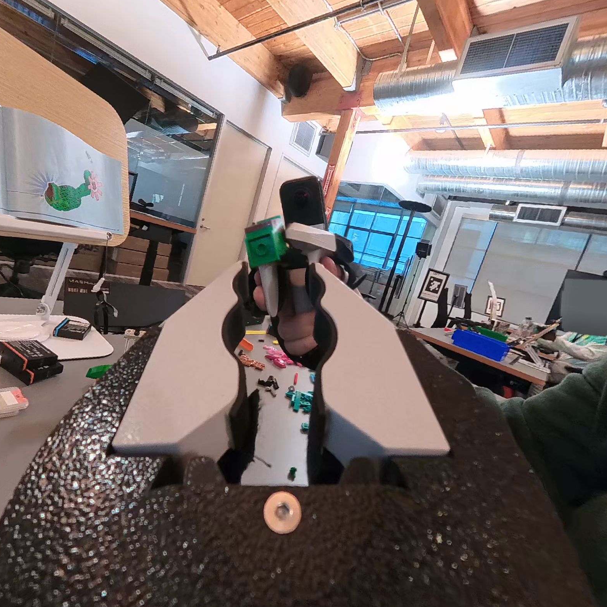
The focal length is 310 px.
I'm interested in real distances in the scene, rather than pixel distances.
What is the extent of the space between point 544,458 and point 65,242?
678mm

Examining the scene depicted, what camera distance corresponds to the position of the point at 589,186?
4.592m

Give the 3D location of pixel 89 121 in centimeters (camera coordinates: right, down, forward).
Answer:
(-33.0, -28.0, 44.5)

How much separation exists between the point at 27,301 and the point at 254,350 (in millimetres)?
438

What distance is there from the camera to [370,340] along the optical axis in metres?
0.092

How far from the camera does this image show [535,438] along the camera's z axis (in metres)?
0.358

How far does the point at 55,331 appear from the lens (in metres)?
0.434

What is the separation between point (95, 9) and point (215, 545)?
4.440 metres

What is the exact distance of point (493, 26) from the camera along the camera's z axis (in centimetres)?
302.4

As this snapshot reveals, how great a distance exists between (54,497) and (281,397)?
46.3 cm

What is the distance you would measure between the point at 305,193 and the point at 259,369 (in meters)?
0.358

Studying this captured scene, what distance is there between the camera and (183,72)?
11.637 feet

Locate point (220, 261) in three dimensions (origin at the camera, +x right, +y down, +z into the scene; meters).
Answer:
(-1.355, -0.684, 4.865)

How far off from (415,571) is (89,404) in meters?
0.070

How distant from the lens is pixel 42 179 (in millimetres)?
359

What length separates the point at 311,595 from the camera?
0.140 ft

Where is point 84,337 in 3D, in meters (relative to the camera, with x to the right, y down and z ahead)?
(-0.342, 0.052, 0.456)

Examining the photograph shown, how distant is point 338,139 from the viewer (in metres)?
4.142
